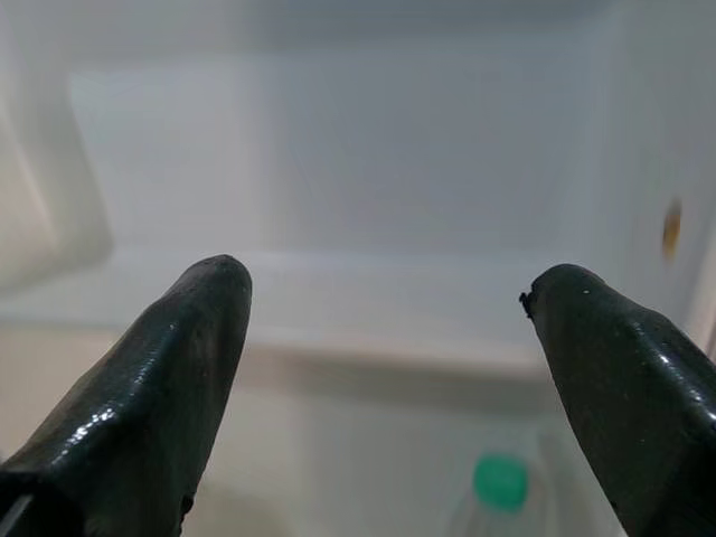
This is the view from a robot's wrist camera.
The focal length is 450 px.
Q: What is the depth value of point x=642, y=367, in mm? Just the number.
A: 65
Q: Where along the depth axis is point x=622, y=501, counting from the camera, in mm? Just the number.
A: 70
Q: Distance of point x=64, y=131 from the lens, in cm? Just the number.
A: 25
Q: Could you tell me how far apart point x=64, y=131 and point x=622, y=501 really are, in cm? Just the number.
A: 29
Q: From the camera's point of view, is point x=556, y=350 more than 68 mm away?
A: Yes.
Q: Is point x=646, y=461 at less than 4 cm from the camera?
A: No.
